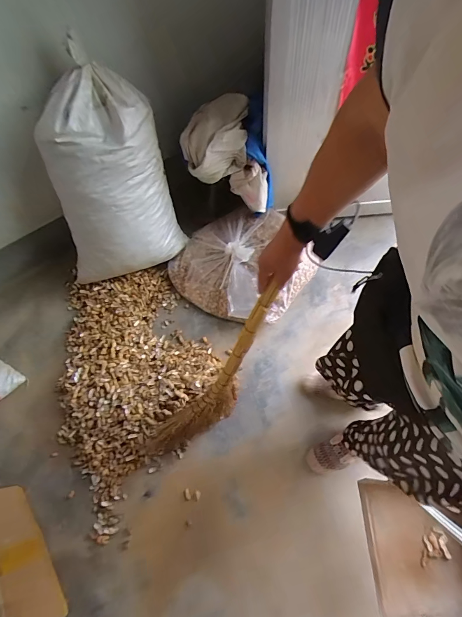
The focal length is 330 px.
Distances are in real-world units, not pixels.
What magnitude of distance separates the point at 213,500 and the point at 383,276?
0.971 m

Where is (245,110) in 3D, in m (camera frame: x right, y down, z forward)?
(0.051, -0.710, 1.173)

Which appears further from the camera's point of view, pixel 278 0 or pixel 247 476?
pixel 247 476

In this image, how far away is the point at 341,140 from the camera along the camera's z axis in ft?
1.211

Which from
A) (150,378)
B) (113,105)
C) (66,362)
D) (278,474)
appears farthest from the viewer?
(66,362)

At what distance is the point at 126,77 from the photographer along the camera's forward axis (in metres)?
1.023

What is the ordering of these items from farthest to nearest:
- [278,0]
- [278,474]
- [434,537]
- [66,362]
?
[66,362]
[278,474]
[434,537]
[278,0]

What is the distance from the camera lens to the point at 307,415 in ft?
3.724

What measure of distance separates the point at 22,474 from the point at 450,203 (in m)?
1.532

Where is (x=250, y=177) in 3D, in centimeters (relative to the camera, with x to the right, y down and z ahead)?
(7.2, -49.2, 122.4)

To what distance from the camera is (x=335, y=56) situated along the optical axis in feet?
3.126

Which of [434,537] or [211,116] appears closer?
[434,537]

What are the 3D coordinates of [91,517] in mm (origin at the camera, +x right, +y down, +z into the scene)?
(-470, 702, 1098)

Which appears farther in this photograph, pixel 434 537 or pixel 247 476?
pixel 247 476

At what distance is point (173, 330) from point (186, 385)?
0.959 ft

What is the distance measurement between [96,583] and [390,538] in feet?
2.924

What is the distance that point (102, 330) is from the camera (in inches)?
53.42

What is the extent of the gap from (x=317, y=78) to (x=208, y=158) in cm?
42.1

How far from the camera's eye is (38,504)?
1.106m

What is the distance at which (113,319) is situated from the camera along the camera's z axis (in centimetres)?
137.6

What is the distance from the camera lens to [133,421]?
3.744 feet

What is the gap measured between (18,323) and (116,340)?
0.551 m

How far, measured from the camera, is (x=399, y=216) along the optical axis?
0.759ft
